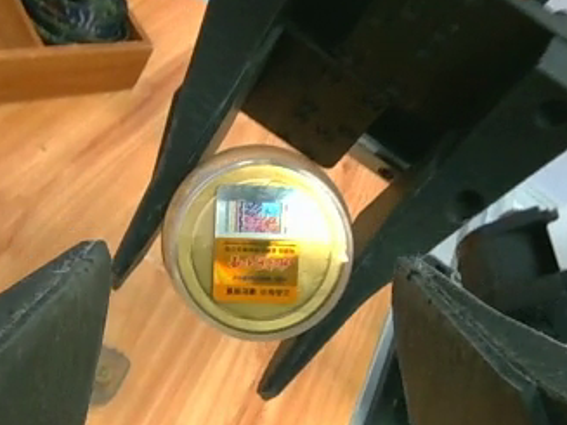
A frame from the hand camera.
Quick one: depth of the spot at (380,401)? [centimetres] 48.2
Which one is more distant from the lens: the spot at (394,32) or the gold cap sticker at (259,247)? spot at (394,32)
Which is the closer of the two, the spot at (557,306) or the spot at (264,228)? spot at (264,228)
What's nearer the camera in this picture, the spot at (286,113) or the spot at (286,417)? spot at (286,113)
